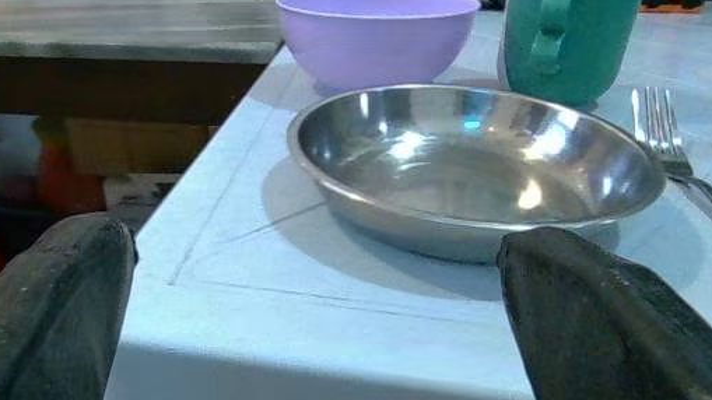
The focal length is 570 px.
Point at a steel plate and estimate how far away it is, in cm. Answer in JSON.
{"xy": [473, 165], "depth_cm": 29.1}
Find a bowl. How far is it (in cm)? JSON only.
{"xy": [375, 30], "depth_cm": 34.3}
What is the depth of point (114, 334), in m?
0.09
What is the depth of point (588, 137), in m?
0.28
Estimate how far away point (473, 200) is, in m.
0.26
